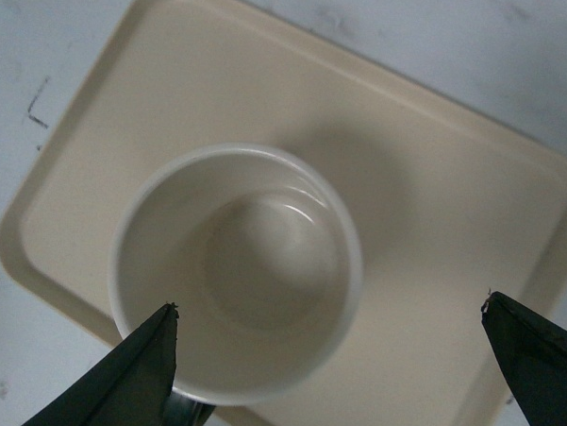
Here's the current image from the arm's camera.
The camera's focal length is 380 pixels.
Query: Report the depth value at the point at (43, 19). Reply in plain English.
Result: I'd say 25.9 cm.
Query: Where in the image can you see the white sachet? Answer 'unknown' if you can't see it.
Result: unknown
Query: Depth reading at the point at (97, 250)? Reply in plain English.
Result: 23.2 cm from the camera.
